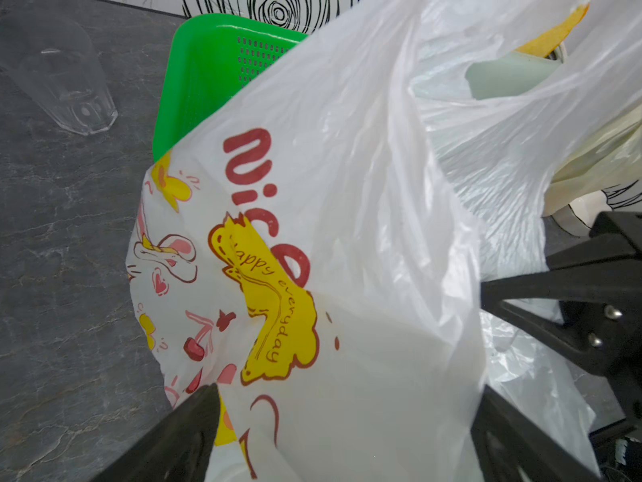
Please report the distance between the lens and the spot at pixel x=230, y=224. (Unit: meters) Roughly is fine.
The camera is 0.13 m from the spot at pixel x=230, y=224.
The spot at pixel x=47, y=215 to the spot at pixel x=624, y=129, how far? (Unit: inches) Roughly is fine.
~30 in
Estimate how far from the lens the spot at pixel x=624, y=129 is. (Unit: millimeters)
Somewhere near 358 mm.
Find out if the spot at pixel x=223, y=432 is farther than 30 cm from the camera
no
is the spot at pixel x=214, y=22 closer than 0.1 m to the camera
no
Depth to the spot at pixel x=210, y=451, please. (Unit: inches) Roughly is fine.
About 4 in from the camera.
